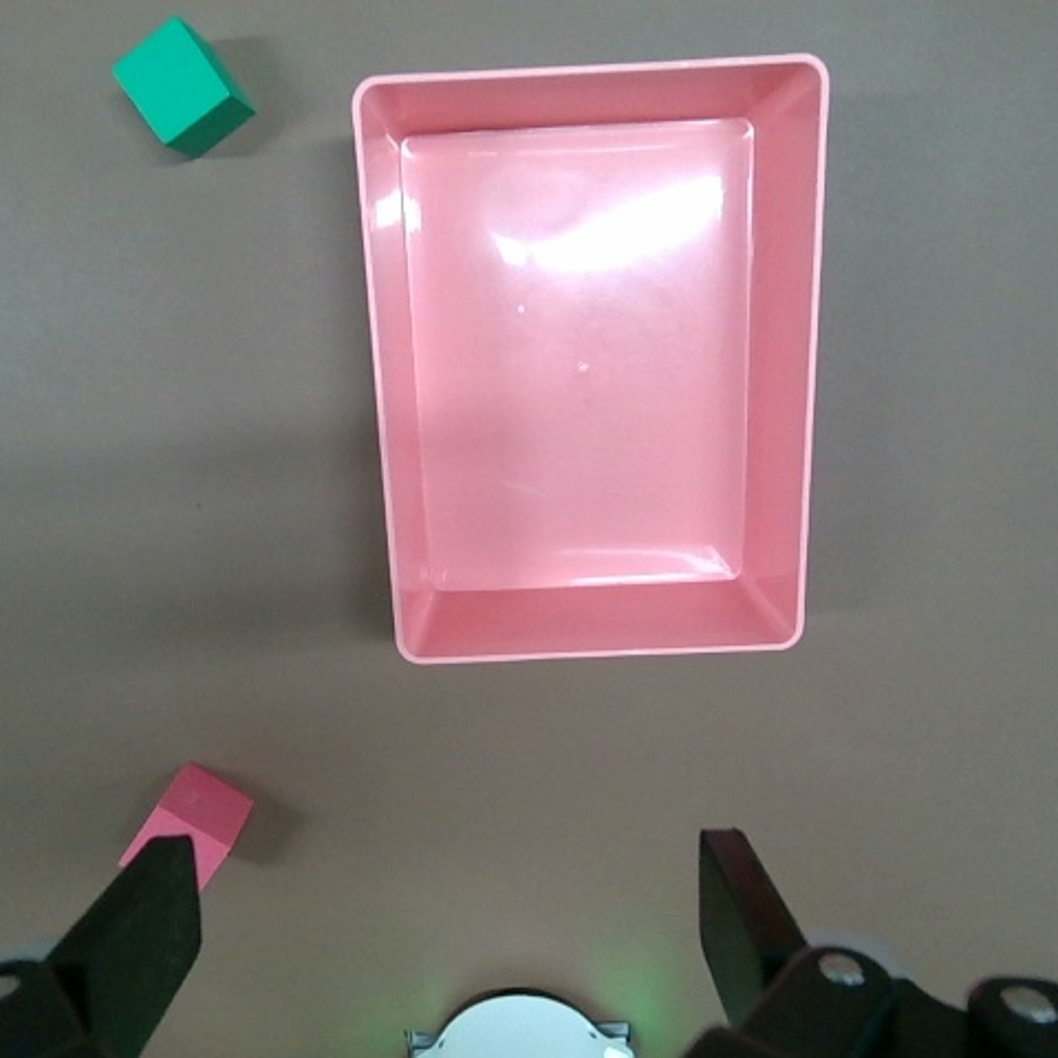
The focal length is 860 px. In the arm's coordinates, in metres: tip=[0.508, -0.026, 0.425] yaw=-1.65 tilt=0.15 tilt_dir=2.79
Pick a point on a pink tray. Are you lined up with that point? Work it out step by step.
Pink tray: pixel (803, 355)
Going straight down, the gripper lands at: (507, 458)
Error right in the picture ≈ 0.166 m
Error up in the picture ≈ 0.070 m
Picture right, in the arm's axes = (cos(yaw), sin(yaw)) = (cos(-1.65), sin(-1.65)) = (-0.079, -0.997)
Picture up, in the arm's axes = (-sin(yaw), cos(yaw)) = (0.997, -0.079)
Move = error right · picture right + error up · picture up = 0.166 · (-0.079, -0.997) + 0.070 · (0.997, -0.079) = (0.057, -0.171) m
Goal = tip + move = (0.508, -0.026) + (0.057, -0.171) = (0.565, -0.197) m
Distance to move = √(0.057² + (-0.171)²) = 0.180 m
Lined up (within 0.02 m)? 0.180 ≥ 0.02, so no
